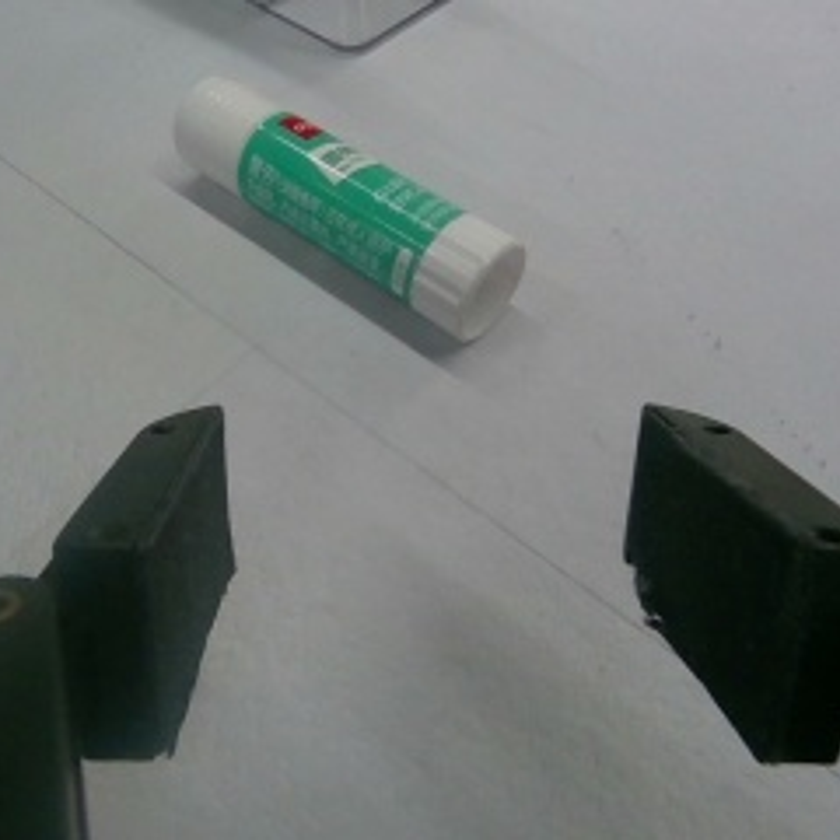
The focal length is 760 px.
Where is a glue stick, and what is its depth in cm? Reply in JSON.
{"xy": [348, 197], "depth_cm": 17.4}
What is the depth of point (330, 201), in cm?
17.6
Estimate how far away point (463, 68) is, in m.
0.24
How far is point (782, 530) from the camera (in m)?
0.07
